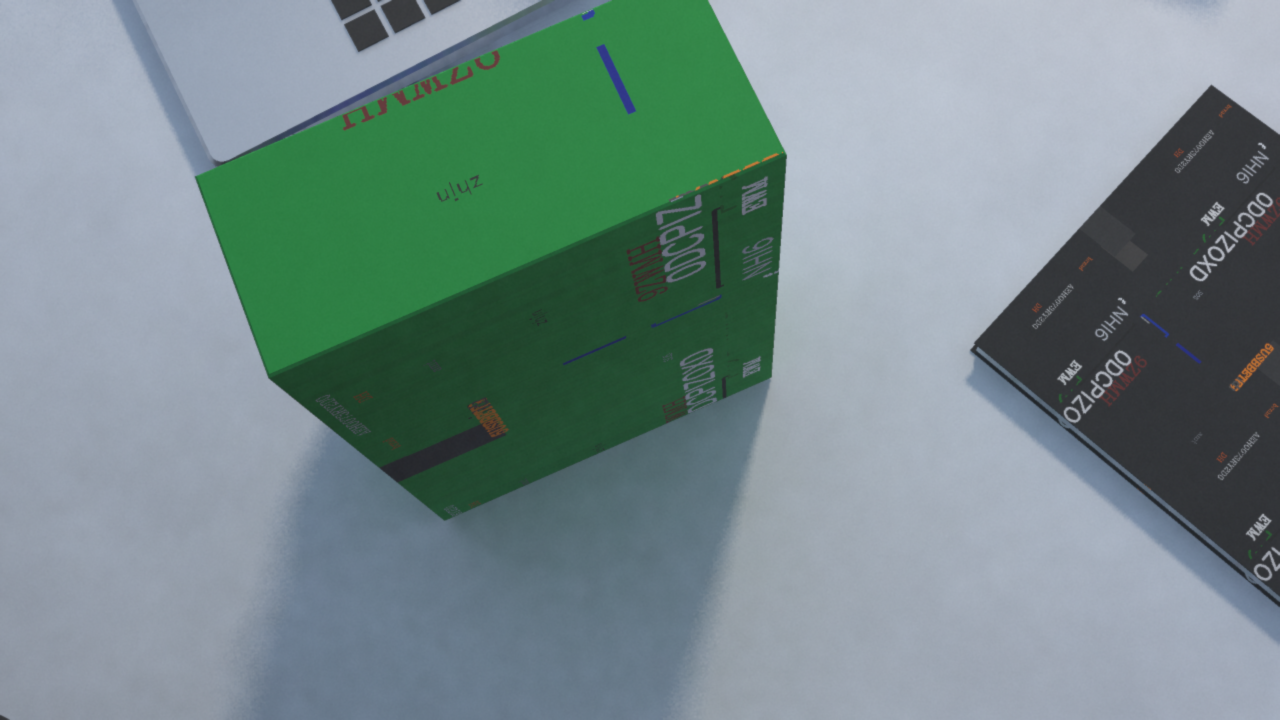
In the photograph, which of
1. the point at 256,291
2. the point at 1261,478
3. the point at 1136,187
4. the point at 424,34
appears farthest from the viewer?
the point at 424,34

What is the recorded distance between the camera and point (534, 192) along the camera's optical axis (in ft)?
1.272

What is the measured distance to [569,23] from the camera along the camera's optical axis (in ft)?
1.316

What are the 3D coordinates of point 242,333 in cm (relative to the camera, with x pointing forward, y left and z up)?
(63.2, 17.8, 1.2)

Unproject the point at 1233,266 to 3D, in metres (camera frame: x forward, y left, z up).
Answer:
(0.596, -0.251, 0.040)

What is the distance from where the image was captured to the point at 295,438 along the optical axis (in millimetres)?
617

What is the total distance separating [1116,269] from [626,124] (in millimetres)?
294

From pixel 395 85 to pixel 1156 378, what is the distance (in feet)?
1.183

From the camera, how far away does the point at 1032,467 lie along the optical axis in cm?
59.1

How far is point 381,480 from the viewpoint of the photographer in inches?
23.99

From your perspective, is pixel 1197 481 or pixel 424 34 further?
pixel 424 34

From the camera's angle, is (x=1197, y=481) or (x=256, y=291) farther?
(x=1197, y=481)

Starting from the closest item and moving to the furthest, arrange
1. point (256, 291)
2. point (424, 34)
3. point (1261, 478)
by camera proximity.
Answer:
1. point (256, 291)
2. point (1261, 478)
3. point (424, 34)

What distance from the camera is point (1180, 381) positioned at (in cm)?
58.4

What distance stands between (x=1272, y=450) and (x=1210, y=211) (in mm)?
105

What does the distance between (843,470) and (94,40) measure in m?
0.411

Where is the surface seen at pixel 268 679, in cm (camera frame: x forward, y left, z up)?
(58.9, 15.5, -13.3)

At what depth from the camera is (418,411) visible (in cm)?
45.6

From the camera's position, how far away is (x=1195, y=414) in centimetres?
58.0

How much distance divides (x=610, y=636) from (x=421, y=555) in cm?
8.8

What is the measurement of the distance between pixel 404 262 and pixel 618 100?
75 mm

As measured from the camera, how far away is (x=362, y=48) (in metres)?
0.653

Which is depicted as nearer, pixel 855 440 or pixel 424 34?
pixel 855 440
